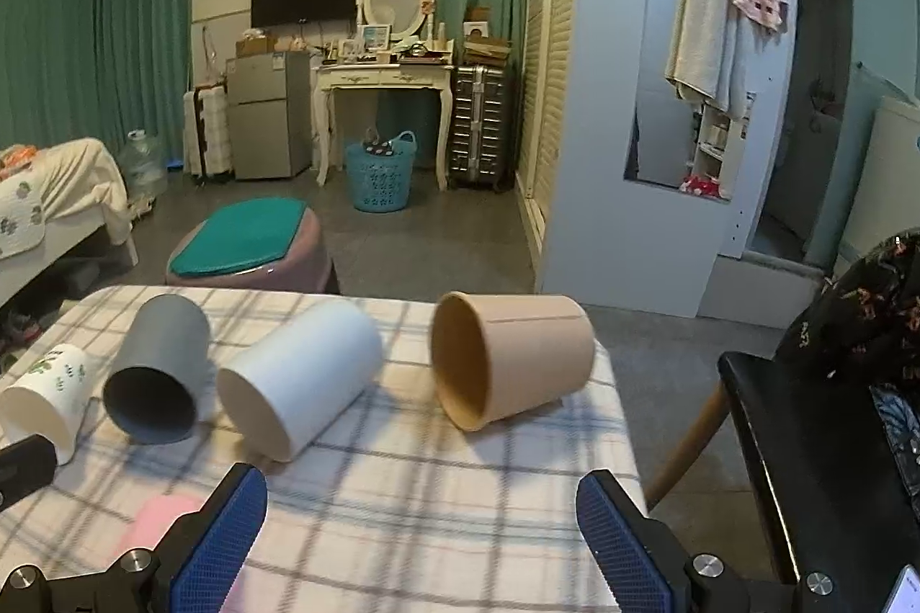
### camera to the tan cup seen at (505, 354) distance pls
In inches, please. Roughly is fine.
Around 10in.

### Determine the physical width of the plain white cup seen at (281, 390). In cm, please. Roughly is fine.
Maybe 7cm.

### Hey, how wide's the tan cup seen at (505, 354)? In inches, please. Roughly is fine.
That'd be about 3in.

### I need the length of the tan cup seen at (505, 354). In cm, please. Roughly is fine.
It comes to about 11cm.

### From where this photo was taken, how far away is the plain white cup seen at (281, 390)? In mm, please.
It's 236mm away.

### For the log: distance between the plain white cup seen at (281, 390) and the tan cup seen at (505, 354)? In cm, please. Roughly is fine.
Looks like 13cm.

